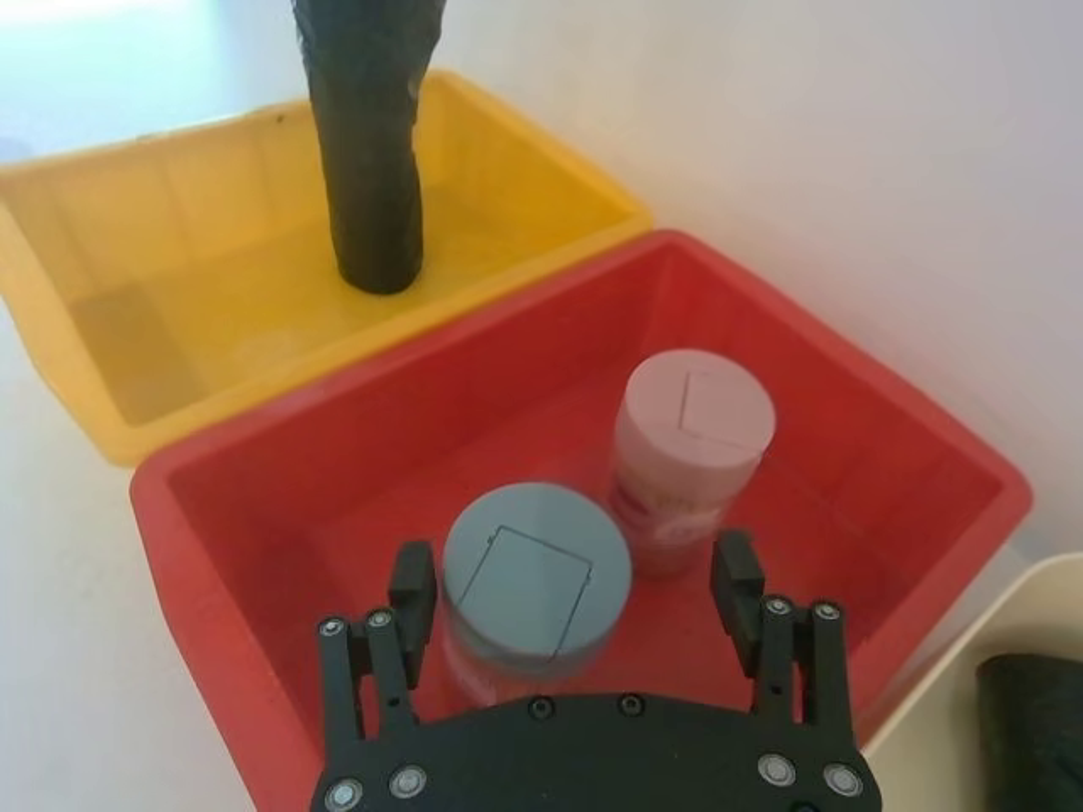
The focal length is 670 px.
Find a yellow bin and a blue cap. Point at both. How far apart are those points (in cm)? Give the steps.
Yellow bin: at (104, 220), depth ≈ 30.4 cm
Blue cap: at (537, 574), depth ≈ 16.7 cm
Offset in the image plane ≈ 23.8 cm
Depth offset = 30.4 − 16.7 = 13.7 cm
Distance = √(offset in the image plane² + depth offset²) = √(23.8² + 13.7²) = 27.5 cm
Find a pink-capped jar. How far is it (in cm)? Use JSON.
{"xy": [692, 425], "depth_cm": 20.8}
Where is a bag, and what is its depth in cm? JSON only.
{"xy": [376, 142], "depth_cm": 27.8}
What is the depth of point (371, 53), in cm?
24.7
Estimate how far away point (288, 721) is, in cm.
15.2
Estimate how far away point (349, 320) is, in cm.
33.1
